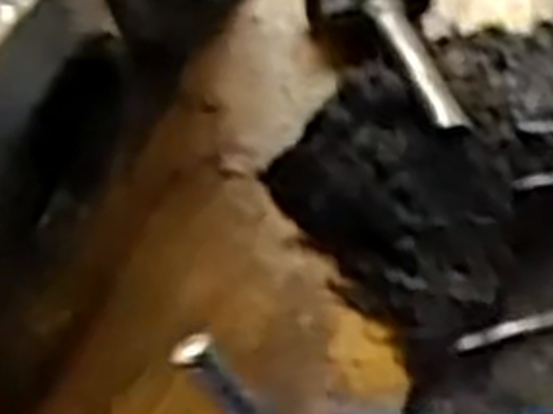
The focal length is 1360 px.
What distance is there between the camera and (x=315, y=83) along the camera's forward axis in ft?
3.44

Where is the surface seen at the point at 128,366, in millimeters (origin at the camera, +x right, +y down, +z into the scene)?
(-95, 103, 866)

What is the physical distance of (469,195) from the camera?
0.91 metres

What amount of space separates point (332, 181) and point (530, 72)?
0.620 feet

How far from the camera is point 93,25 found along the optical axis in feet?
2.53

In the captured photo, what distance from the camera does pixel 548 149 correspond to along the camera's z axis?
3.072 ft

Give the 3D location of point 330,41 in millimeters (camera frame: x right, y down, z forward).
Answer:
(41, -128, 1051)

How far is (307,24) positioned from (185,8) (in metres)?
0.20

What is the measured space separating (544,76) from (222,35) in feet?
0.81

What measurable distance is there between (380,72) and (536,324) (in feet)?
0.68

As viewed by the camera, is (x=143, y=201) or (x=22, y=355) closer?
(x=22, y=355)

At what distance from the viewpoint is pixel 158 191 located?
37.63 inches

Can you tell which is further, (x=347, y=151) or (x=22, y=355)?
(x=347, y=151)

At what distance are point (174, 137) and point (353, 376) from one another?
0.751 feet

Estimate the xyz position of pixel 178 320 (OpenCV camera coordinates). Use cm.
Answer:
(-6.6, 7.6, 90.4)

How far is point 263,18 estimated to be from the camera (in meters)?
1.09

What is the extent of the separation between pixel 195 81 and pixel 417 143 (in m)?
0.19

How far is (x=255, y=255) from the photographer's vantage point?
942mm

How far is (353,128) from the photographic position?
94.6cm

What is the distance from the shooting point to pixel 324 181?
0.93m
